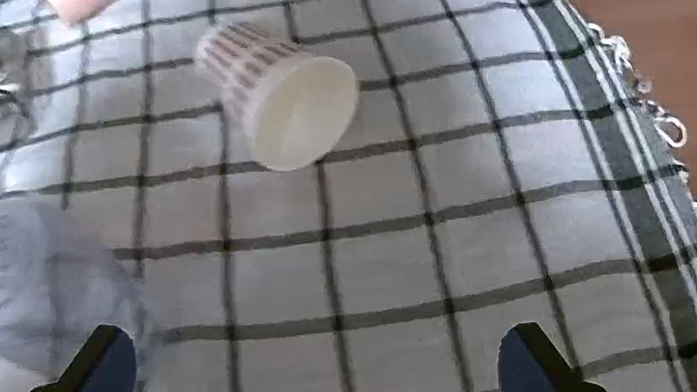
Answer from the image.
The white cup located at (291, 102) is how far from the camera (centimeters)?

29.1

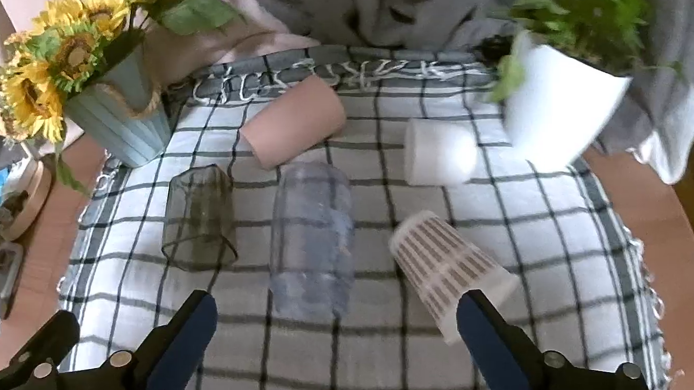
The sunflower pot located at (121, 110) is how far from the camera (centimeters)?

31.1

